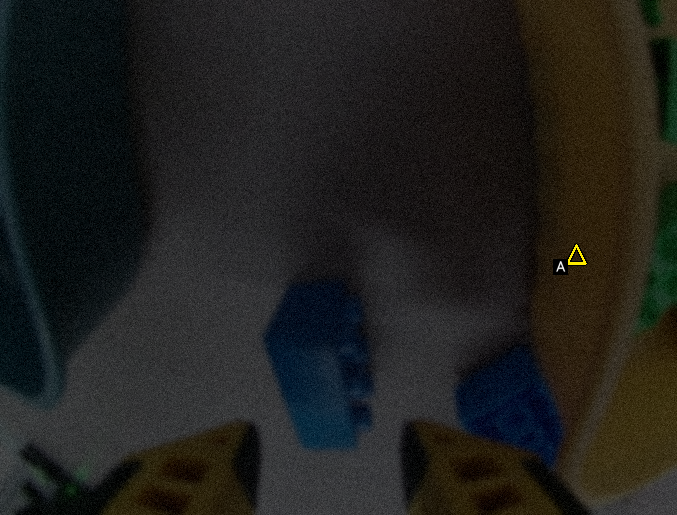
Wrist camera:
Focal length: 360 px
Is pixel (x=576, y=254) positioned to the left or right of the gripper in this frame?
right
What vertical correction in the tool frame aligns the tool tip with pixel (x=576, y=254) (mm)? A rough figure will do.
58mm up
